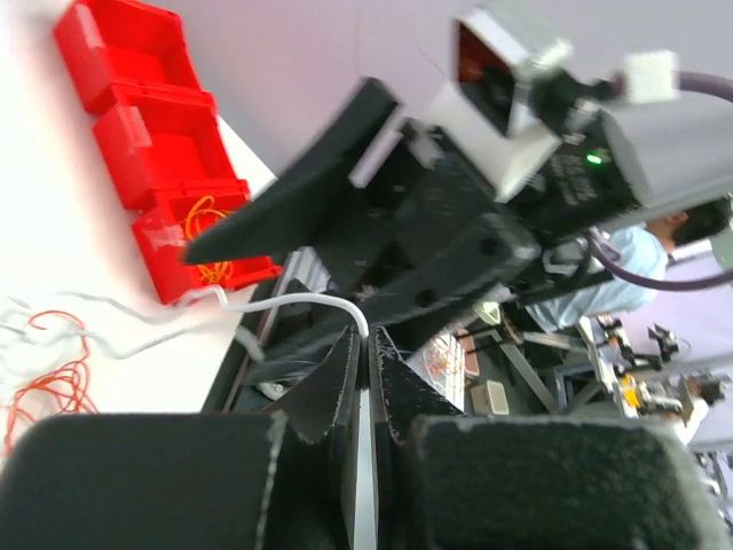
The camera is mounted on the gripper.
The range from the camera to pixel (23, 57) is 47.5 centimeters.
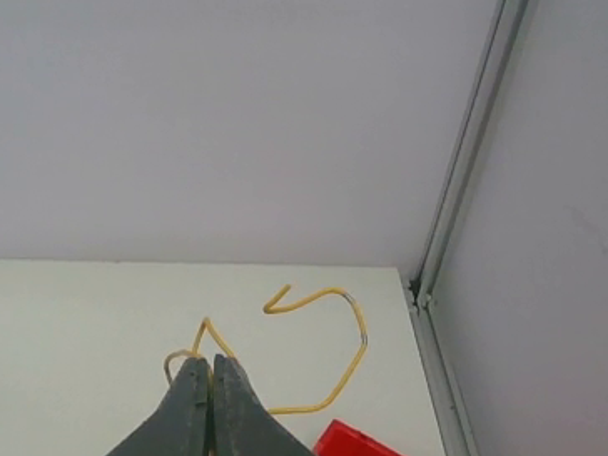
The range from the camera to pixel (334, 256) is 94.0 centimeters.
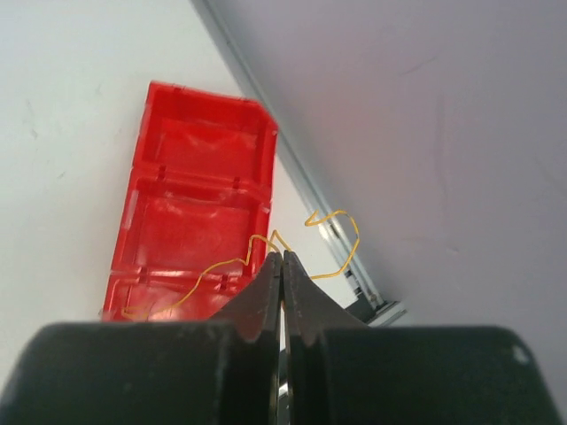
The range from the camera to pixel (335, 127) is 46.9 centimeters.
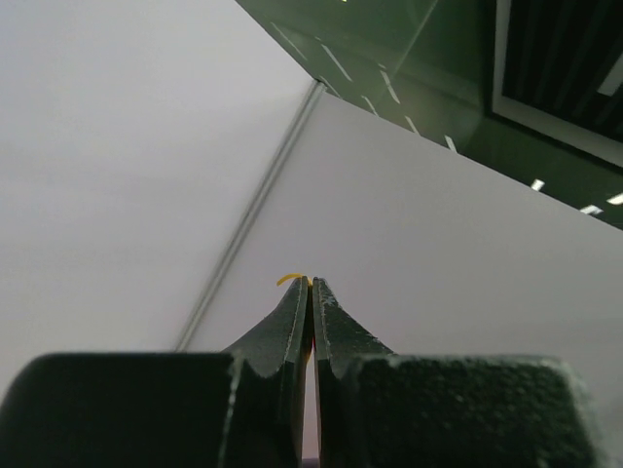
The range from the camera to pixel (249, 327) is 108.3 centimeters.
